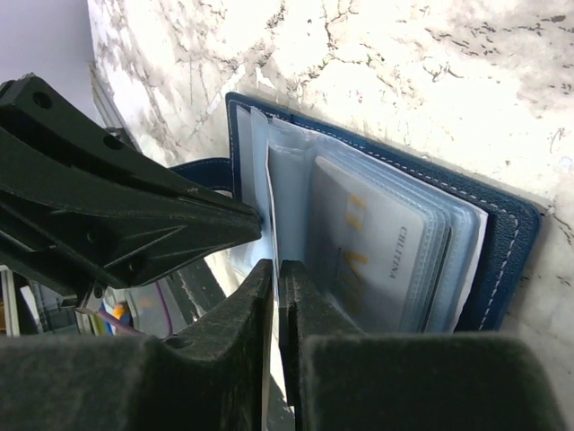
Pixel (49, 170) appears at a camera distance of 158 mm.
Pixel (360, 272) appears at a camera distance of 138 mm.
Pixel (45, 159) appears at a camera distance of 159 mm.
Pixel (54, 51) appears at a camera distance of 587 mm.
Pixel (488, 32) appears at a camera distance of 92 mm.
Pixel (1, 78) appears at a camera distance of 574 mm.
